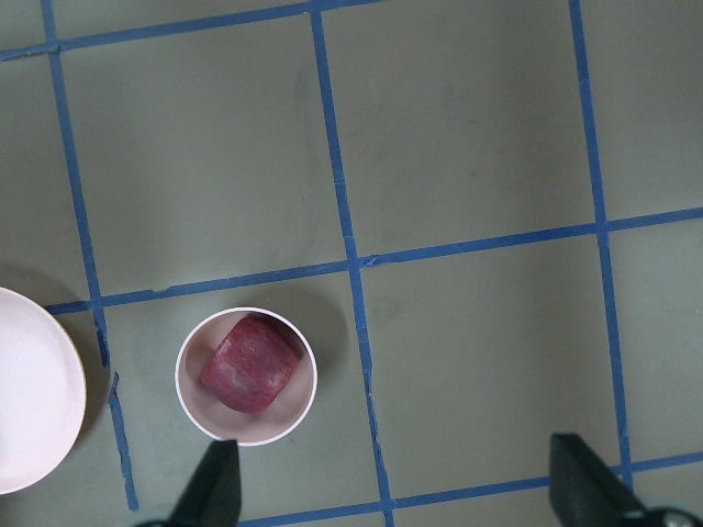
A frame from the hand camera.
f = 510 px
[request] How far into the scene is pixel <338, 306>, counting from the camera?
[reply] about 0.479m
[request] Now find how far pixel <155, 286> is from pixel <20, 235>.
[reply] about 0.132m
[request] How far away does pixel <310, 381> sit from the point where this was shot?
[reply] about 0.456m
